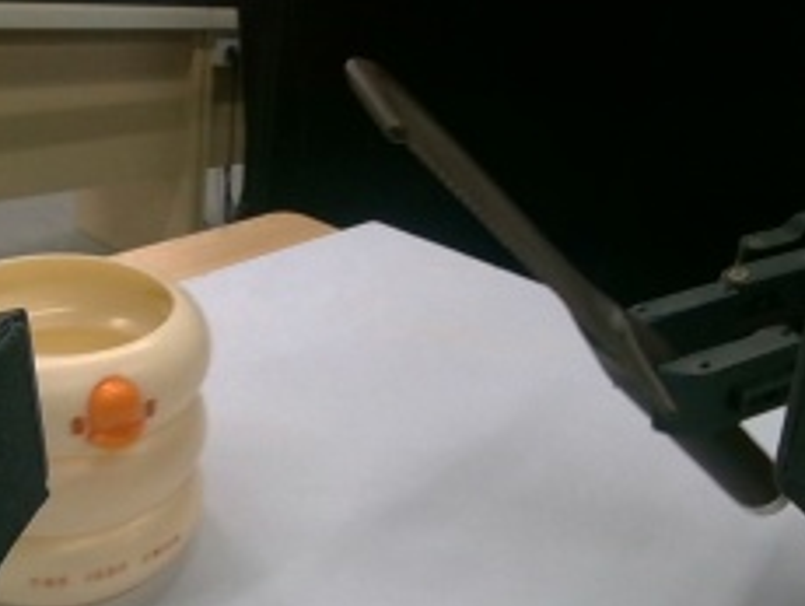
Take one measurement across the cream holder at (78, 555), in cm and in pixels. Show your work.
Physical size ≈ 12.7 cm
Opposite edges: (23, 257), (140, 579)
Size in pixels = sqrt((140 - 23)^2 + (579 - 257)^2) = 343 px
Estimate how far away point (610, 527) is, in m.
0.343
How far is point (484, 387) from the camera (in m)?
0.440
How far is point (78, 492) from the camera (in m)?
0.242
